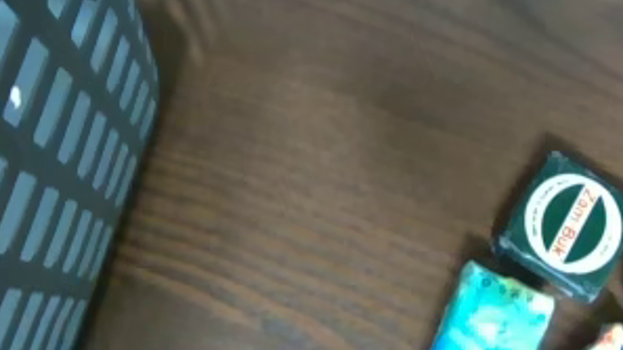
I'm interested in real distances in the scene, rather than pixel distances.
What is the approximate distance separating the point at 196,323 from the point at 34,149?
17.6cm

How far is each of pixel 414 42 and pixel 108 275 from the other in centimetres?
22.3

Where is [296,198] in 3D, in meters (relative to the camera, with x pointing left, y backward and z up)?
(0.007, -0.398, -0.013)

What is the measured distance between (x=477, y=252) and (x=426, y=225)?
0.033 metres

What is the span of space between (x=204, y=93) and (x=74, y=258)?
143 millimetres

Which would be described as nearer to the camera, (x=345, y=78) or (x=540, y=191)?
(x=540, y=191)

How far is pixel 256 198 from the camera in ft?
1.310

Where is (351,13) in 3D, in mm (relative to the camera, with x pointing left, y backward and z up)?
(-26, -426, 100)

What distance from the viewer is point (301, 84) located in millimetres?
415

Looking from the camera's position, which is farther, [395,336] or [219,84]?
[219,84]

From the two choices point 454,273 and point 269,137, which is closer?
point 454,273

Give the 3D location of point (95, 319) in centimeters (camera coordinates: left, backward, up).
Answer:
(11.4, -38.6, -7.8)

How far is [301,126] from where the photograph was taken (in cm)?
40.9

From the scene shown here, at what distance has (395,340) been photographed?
37.5cm

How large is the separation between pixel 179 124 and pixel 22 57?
20.4 cm

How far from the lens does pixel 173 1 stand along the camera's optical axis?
43.3 centimetres

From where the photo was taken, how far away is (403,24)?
0.422 metres

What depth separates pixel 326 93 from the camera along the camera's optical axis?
1.356 feet

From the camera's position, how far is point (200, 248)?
0.393m

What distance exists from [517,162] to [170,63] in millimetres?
214

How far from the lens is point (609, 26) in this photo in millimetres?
416
